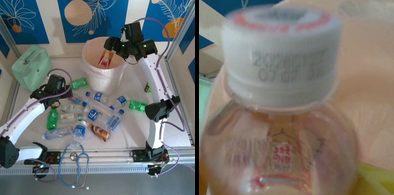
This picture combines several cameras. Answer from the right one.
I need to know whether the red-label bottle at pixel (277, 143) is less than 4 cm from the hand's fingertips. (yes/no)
Yes

